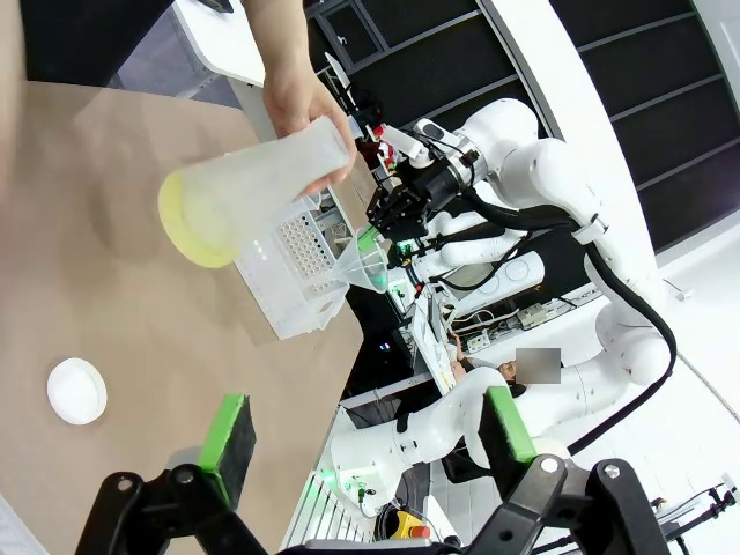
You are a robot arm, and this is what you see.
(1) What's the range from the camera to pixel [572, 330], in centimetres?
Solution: 413.1 cm
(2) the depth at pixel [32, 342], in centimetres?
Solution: 25.0 cm
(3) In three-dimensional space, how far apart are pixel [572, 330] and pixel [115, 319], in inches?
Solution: 178.2 in
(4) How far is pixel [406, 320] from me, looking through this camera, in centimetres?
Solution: 194.3 cm
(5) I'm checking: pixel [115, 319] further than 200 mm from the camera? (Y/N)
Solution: Y
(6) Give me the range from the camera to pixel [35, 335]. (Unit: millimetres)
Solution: 254 mm
